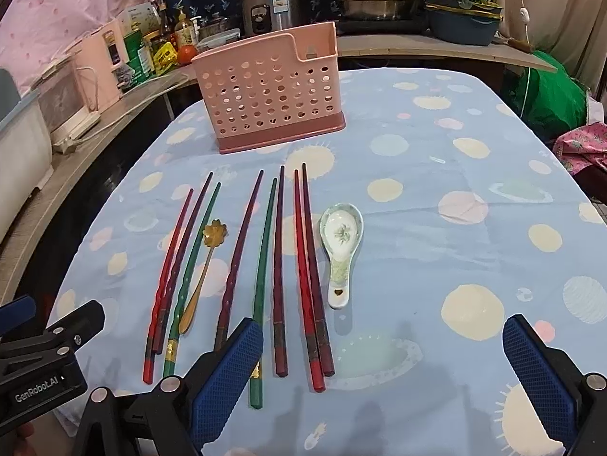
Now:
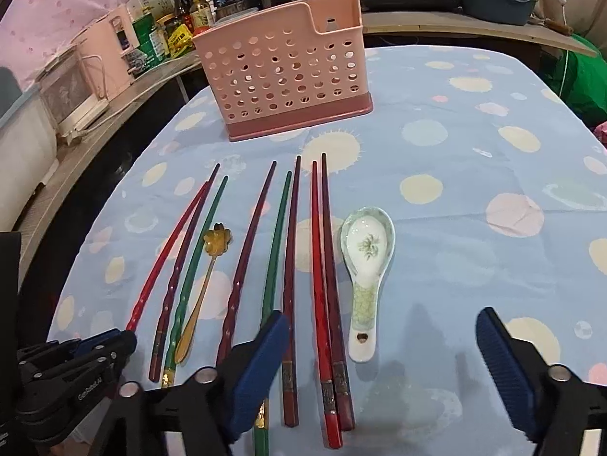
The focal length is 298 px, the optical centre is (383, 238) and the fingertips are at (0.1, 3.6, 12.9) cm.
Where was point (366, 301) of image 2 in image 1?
[341, 271]
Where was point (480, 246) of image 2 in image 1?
[433, 232]
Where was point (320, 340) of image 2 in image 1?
[304, 305]
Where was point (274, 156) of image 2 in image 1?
[261, 166]
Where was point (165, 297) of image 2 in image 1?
[169, 281]
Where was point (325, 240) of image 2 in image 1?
[307, 231]
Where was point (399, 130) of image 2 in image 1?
[368, 143]
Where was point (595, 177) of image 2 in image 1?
[539, 177]
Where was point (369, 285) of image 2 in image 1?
[343, 260]
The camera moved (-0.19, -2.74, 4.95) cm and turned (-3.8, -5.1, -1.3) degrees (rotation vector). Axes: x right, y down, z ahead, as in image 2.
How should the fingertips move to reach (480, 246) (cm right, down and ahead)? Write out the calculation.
Match in image 1: (433, 232)
Lens distortion: small
Corrected for the turn = (433, 232) rotated by (3.8, 5.1, 1.3) degrees = (461, 213)
Disparity in y = 213 − 246 = -33 px
Pixels from centre = 213 − 238 = -25 px
Depth = (focal length × move down − pixels from centre × move ahead) / disparity = (298 × (-2.74) − (-25) × 4.95) / (-33) = (-816.52 − (-123.75)) / (-33) = -692.77 / (-33) = 21.0 cm
Right of the camera ≈ 7.0 cm
Down from the camera ≈ 0.6 cm
From the fingertips = (right, down, depth) − fingertips = (7.0, 0.6, 21.0) − (0.1, 3.6, 12.9) = (6.9, -3.0, 8.1) cm
If I closed now, would that point be between the fingertips? no
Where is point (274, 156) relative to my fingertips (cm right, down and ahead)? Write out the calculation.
Match in image 1: (261, 166)
Lens distortion: too large to triangulate
Depth by eye ≈ 29.3 cm
Right of the camera ≈ -11.6 cm
Down from the camera ≈ -8.6 cm
From the fingertips = (right, down, depth) − fingertips = (-11.6, -8.6, 29.3) − (0.1, 3.6, 12.9) = (-11.7, -12.2, 16.4) cm
If I closed now, would that point be between the fingertips? no
